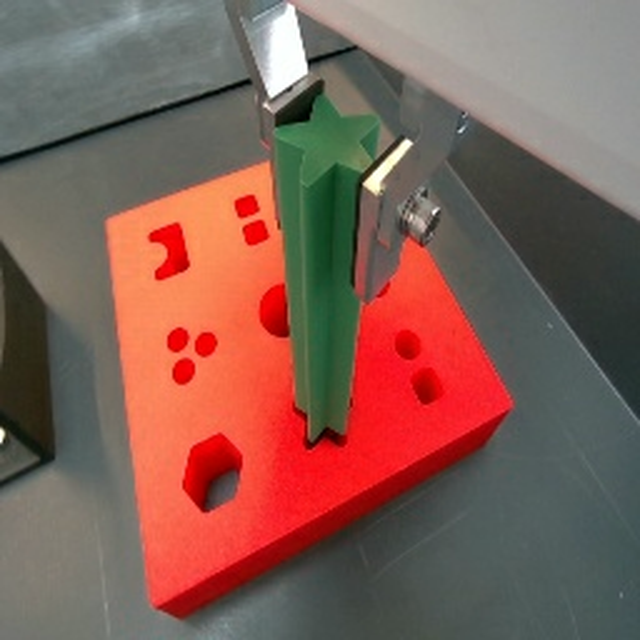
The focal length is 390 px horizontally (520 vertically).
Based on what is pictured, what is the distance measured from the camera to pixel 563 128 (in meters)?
0.06

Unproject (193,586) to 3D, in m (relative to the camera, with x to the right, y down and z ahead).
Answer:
(-0.062, 0.105, 0.203)

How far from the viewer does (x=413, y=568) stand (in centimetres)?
25.0

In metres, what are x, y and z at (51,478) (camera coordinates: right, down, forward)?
(-0.186, 0.085, 0.275)

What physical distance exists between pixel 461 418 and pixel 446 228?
7.17 inches

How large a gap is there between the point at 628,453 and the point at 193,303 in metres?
0.33

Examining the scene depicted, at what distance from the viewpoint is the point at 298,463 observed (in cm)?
23.0

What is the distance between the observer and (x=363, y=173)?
0.11 meters

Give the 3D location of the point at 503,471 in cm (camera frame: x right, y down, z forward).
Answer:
(13.7, 8.1, 27.7)

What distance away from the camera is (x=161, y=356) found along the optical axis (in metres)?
0.26

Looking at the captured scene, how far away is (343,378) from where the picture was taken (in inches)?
7.66

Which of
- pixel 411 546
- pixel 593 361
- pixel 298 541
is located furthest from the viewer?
pixel 593 361

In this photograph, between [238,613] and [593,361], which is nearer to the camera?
[238,613]

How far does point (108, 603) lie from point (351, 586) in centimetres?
15.2

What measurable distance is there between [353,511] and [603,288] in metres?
0.23

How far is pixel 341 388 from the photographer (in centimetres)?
20.2

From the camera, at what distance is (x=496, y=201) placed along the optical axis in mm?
376

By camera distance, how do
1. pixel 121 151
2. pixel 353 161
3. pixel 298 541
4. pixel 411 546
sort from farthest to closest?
pixel 121 151
pixel 411 546
pixel 298 541
pixel 353 161

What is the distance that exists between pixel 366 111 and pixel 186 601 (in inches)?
16.22

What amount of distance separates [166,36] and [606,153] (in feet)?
1.65

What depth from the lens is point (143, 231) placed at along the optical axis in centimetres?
31.0

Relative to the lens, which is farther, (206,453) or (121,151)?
(121,151)

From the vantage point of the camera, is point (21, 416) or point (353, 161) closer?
point (353, 161)
